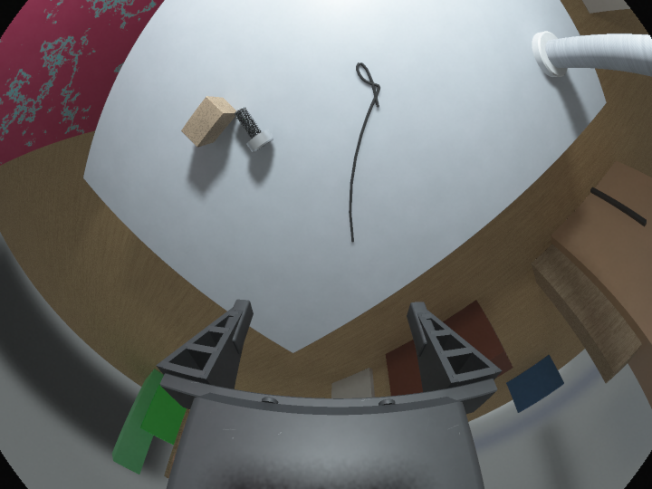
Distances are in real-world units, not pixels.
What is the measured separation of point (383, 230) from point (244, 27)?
0.403m

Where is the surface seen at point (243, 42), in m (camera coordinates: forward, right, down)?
(0.250, -0.122, -0.299)

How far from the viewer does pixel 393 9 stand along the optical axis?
0.216 m

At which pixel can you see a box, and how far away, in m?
(208,120), 0.267 m

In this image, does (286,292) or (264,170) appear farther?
(286,292)

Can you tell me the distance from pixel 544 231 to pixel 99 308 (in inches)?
148.35

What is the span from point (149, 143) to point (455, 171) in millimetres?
534

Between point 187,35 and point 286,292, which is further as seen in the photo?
point 286,292

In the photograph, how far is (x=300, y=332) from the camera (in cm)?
54.2

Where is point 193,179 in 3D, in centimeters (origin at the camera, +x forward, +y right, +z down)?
(36.4, -23.1, -11.3)

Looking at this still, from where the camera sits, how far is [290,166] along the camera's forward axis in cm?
35.1

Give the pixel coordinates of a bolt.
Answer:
[253,130]

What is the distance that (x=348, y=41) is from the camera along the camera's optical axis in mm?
251

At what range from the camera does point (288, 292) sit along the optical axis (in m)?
0.477

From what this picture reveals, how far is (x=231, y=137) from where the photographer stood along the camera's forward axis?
0.328 meters

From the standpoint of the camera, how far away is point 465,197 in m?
0.359

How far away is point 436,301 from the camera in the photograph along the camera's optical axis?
1283mm

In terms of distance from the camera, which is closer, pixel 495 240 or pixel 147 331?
pixel 495 240

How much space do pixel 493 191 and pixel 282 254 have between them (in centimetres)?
40.2
